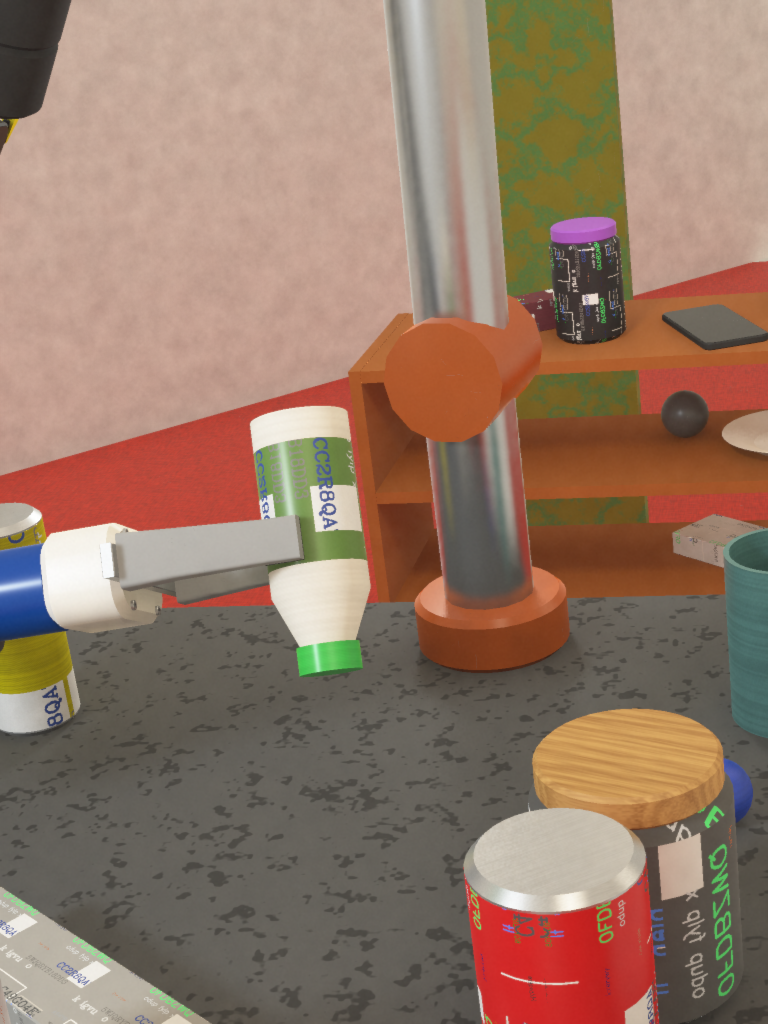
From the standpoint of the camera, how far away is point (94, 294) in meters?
4.132

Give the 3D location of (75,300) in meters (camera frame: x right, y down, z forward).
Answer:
(-0.744, -0.510, 4.110)

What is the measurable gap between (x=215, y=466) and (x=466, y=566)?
9.813 feet

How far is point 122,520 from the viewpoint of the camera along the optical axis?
370.9 cm

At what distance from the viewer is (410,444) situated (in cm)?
208.1

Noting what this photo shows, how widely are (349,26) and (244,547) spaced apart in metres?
3.750

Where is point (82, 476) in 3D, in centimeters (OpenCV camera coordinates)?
(-71.4, -8.4, 403.3)

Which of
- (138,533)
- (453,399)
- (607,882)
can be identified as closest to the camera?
(607,882)

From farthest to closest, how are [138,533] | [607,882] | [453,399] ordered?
[453,399]
[138,533]
[607,882]

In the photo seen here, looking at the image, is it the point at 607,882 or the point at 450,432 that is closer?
the point at 607,882

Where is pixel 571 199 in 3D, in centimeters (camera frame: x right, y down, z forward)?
(29.3, -48.9, 266.3)

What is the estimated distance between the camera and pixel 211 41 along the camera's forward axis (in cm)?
413.2

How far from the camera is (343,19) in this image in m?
4.302

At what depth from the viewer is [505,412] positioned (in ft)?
3.281

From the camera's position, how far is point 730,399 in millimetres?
3985

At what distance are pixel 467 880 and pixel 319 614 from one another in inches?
7.98

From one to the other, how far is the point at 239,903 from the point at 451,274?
0.367 metres

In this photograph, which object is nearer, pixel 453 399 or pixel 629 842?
pixel 629 842

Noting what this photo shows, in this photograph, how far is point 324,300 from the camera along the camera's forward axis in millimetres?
4469

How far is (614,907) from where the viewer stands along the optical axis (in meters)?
0.592

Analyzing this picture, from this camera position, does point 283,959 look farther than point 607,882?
Yes

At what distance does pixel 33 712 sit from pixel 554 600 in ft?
1.052

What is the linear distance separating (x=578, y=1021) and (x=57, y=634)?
50.3 centimetres
